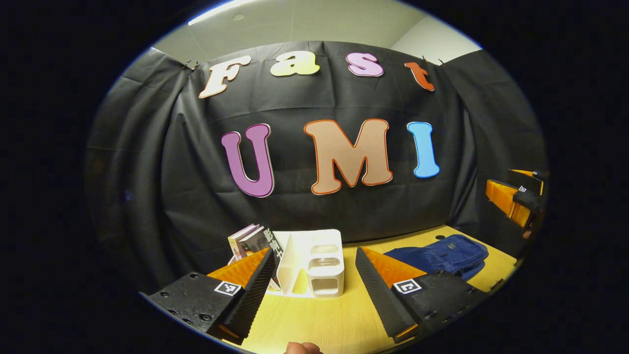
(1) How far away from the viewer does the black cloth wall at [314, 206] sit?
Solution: 64.4 centimeters
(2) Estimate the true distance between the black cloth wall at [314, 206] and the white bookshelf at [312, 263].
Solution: 28.7 centimeters
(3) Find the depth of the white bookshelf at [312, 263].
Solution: 39.9 centimeters
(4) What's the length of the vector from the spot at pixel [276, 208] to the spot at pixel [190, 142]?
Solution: 59.6 centimeters
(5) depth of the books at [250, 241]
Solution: 42.7 centimeters
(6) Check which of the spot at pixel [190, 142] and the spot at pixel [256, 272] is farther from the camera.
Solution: the spot at pixel [190, 142]
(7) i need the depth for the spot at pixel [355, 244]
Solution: 69.9 centimeters
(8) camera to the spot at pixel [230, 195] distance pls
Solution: 66.9 centimeters
